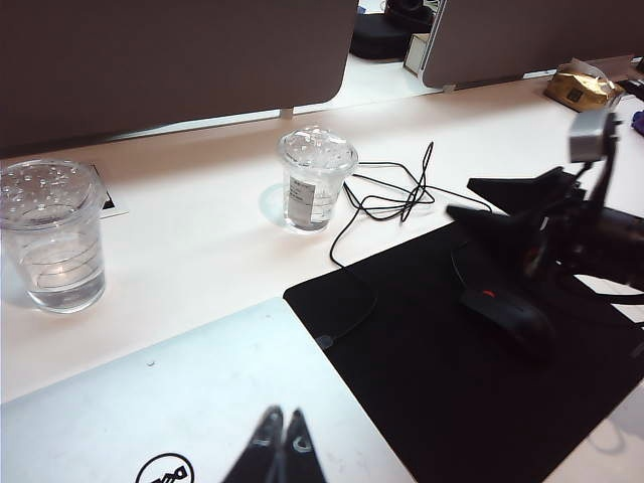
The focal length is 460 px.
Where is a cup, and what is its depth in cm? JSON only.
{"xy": [52, 198], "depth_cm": 37.8}
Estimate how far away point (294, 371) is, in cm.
41.6
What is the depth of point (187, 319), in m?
0.458
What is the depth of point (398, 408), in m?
0.422
